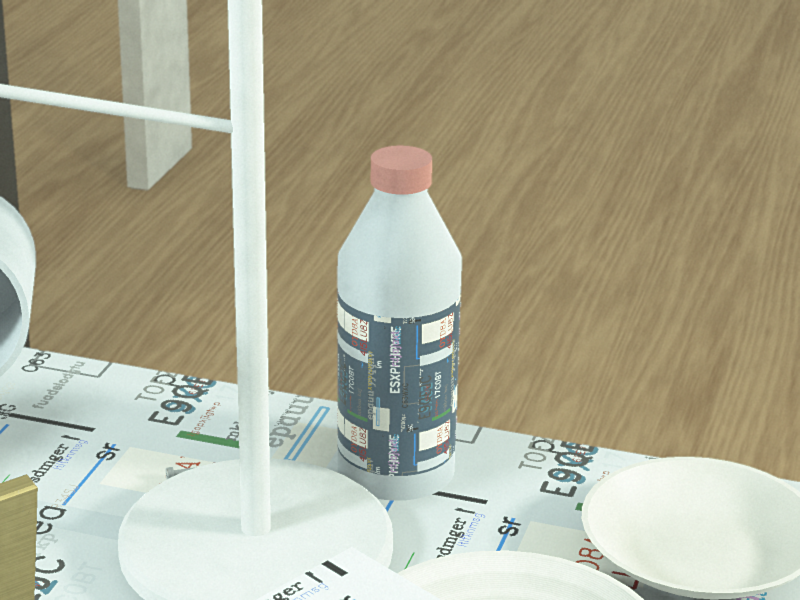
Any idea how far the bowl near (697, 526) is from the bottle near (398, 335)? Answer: Looks like 0.18 m.
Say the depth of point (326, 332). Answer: The depth is 2.46 m.
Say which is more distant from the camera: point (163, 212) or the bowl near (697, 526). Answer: Point (163, 212) is more distant.
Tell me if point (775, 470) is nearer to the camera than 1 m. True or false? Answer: False
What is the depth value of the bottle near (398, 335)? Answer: Close to 0.98 m.
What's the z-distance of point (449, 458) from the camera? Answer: Somewhere near 1.03 m.
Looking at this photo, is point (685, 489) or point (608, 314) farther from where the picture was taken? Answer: It's point (608, 314).
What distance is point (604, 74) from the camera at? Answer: Its depth is about 3.26 m.
